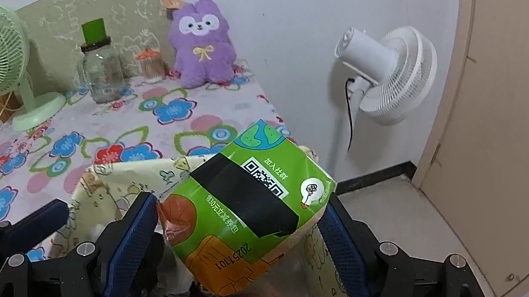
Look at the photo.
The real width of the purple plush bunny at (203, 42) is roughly 5.0 in.
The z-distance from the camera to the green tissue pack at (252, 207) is 3.9 in.
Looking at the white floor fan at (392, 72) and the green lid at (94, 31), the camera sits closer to the green lid.
